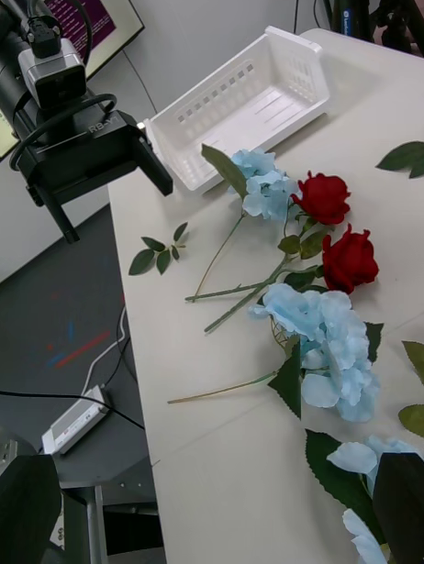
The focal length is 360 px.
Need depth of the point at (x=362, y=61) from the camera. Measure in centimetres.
78
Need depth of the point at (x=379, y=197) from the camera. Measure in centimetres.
55
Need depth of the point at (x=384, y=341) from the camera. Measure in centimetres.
42
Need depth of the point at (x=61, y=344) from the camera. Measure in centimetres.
206
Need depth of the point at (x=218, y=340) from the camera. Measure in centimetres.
55
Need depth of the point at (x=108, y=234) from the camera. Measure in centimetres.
251
